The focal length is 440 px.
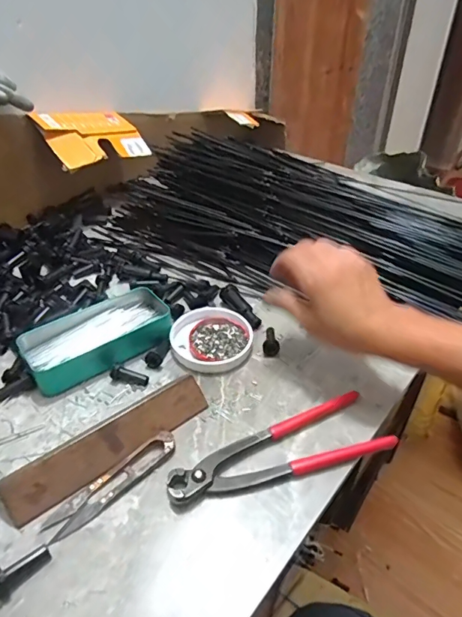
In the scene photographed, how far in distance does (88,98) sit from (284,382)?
0.88 meters

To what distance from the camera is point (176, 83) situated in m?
0.95

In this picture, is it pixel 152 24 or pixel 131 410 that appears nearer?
pixel 131 410

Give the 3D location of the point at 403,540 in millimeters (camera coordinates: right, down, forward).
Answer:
(429, 578, 1102)

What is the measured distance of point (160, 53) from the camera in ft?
3.01

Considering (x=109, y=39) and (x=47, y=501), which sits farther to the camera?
(x=109, y=39)

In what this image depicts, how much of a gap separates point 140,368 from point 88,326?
0.08 m

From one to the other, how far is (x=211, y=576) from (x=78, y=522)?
10.8 cm

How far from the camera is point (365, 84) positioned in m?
1.74

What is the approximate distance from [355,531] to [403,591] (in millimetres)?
154

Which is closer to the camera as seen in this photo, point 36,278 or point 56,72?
point 36,278

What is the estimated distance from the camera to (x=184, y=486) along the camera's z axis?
0.35 meters

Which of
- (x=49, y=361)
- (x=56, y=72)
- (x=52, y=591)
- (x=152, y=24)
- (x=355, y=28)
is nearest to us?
(x=52, y=591)

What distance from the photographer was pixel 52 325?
472 mm

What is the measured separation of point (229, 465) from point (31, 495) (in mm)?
156

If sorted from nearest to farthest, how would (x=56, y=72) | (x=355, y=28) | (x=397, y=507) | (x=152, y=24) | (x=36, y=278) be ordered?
(x=36, y=278) → (x=152, y=24) → (x=56, y=72) → (x=397, y=507) → (x=355, y=28)

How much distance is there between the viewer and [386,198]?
78.4 centimetres

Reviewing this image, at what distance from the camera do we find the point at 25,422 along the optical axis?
1.357 ft

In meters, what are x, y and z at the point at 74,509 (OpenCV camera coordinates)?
(-0.122, 0.156, 0.345)

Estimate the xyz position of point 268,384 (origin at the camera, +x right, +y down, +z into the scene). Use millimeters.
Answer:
(38, 77, 450)

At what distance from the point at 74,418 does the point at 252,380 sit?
0.18 meters

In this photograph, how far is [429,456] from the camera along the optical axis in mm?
1297

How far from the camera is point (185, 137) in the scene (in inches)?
30.16
